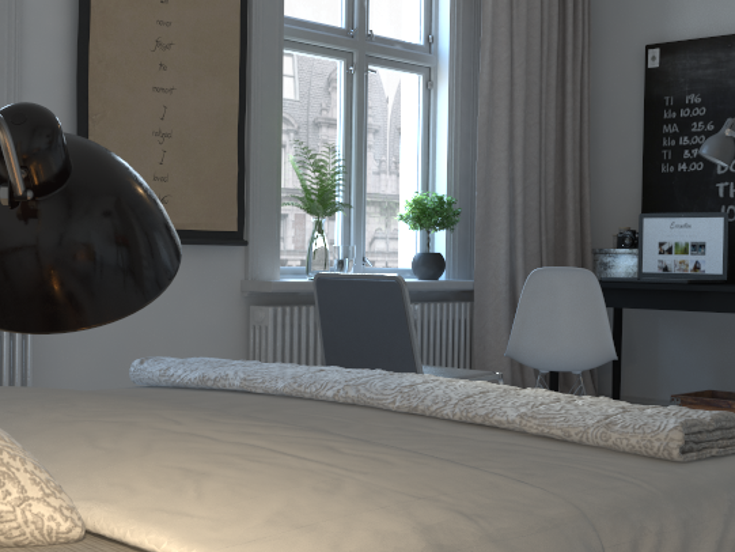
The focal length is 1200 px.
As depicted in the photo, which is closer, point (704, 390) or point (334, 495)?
point (334, 495)

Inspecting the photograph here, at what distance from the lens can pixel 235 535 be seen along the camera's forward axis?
1275 millimetres

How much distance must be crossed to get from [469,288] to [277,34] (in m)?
1.47

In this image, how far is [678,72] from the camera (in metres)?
5.74

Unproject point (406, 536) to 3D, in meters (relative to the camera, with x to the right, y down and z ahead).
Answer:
(0.04, 0.29, 1.33)

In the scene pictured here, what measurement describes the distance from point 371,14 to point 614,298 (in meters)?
1.67

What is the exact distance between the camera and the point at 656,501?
168 cm

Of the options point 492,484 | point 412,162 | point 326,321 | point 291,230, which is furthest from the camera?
point 412,162

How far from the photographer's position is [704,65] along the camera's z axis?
18.5ft

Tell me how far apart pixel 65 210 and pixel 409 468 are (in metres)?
0.95

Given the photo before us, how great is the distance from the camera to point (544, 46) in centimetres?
576

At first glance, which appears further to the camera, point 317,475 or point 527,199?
point 527,199

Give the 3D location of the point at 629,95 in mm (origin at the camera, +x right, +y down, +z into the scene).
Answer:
(1307, -897, 5989)

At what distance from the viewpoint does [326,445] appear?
1.65 meters

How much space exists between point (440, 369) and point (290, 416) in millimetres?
2138

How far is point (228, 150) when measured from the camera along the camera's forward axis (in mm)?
4656

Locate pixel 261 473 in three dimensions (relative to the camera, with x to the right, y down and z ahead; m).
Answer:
(-0.13, 0.24, 1.48)

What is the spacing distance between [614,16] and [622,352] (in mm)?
1688

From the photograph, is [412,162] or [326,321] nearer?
[326,321]

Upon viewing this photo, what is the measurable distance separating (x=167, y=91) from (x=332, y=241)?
116 centimetres

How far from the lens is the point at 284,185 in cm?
508

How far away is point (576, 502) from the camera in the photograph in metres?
1.59

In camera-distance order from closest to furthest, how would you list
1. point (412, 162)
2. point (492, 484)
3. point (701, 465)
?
point (492, 484) < point (701, 465) < point (412, 162)
